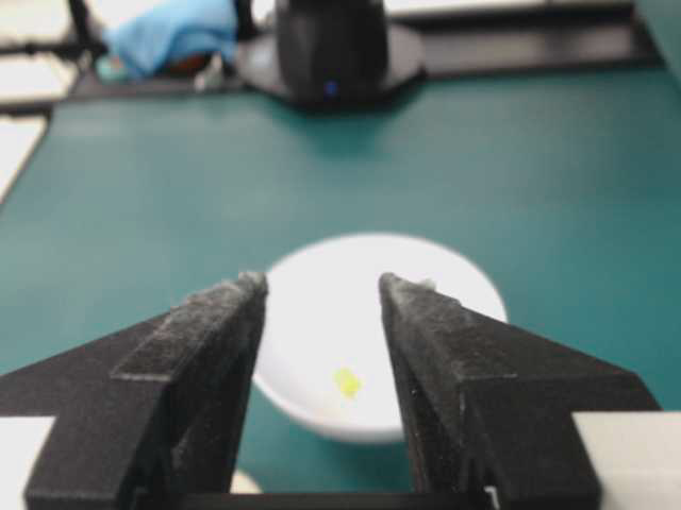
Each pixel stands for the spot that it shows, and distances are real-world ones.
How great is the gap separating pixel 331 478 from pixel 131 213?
32.6cm

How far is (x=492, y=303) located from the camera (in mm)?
404

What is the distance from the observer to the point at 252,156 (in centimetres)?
67.0

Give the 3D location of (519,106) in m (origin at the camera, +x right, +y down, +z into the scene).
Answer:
(0.188, -0.163, 0.710)

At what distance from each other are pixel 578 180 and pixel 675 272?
5.19 inches

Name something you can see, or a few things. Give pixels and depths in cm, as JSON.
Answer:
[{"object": "bowl", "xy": [368, 318], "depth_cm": 46.1}]

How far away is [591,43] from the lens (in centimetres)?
80.6

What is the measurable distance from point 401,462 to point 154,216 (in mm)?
324

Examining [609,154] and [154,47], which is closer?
[609,154]

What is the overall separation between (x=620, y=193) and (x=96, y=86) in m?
0.582

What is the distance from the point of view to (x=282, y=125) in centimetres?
71.2

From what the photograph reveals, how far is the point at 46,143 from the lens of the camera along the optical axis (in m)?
0.714

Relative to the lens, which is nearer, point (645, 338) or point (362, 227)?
point (645, 338)

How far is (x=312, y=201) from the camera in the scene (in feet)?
1.987

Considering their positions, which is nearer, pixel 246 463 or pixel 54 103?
pixel 246 463

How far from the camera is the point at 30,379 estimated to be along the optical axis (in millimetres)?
94

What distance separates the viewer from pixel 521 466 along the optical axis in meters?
0.075

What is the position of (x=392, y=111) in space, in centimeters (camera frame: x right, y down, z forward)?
(5.8, -16.1, 72.1)
